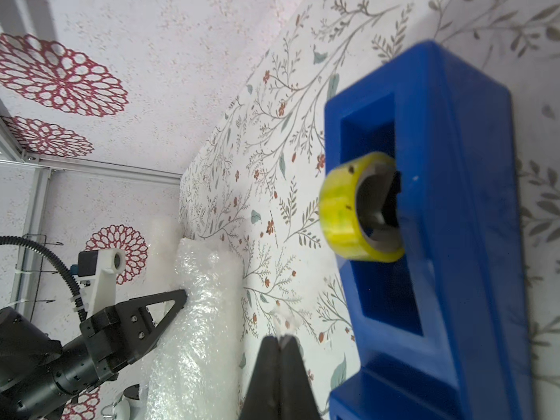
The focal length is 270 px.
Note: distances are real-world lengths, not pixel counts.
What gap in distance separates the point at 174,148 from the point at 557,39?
75.0cm

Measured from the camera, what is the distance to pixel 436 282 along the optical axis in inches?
3.57

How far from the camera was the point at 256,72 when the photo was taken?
1.284 feet

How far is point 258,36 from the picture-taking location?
38.1 centimetres

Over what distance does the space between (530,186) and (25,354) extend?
1.438 ft

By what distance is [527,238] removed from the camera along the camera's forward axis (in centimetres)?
11.6

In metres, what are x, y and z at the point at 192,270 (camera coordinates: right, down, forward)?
(-0.114, 0.072, 0.347)

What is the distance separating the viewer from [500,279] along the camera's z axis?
0.103 m

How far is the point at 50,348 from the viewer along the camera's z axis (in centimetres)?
30.1

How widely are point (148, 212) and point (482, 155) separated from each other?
938mm

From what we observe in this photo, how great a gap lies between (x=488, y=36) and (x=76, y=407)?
3.416 ft

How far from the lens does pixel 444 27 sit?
0.154 metres

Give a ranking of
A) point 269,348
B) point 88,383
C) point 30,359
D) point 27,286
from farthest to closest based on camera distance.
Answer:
point 27,286 > point 88,383 > point 30,359 > point 269,348

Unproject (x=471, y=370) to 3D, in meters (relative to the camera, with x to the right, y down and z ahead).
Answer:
(0.066, 0.052, 0.094)

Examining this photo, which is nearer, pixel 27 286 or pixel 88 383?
pixel 88 383

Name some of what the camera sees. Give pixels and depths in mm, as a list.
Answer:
- blue tape dispenser [457, 215]: 95 mm

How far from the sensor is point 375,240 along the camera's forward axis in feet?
0.340

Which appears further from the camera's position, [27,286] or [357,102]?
[27,286]
